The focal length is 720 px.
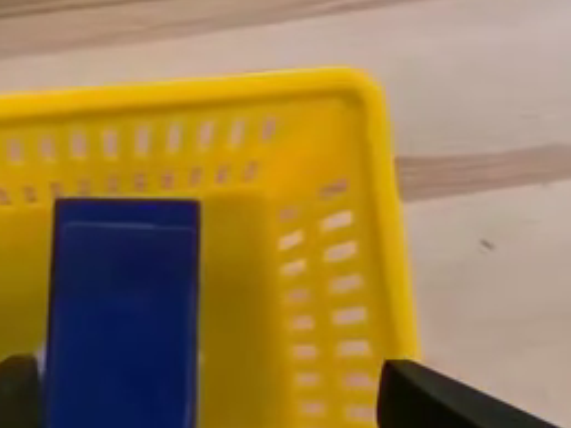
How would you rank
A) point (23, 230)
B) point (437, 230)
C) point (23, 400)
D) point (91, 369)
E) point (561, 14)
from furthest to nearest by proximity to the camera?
point (561, 14) → point (437, 230) → point (23, 230) → point (91, 369) → point (23, 400)

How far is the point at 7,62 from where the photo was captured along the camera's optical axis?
0.630 ft

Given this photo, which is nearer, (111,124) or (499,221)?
(111,124)

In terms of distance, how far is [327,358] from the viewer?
0.17m

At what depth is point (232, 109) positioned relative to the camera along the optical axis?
0.15m

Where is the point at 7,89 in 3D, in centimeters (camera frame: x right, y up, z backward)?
(-7.7, 3.5, -19.0)

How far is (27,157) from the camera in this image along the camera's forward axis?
0.15 m

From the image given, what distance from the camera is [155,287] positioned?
15.2cm

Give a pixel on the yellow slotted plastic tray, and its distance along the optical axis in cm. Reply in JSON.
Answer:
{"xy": [338, 316], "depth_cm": 16.7}

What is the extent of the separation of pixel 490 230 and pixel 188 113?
0.10 m

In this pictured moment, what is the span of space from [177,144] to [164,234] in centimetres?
2.1

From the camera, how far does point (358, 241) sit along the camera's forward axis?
6.18 inches

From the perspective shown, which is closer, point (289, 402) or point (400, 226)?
point (400, 226)

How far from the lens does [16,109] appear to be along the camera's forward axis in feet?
0.44

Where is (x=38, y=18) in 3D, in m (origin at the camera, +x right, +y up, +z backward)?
(-0.069, 0.055, -0.197)

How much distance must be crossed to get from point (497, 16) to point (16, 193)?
149 millimetres

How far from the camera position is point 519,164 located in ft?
0.73

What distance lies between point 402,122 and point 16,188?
0.361ft

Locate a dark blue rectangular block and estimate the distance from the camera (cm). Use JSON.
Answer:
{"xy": [122, 334], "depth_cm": 14.8}
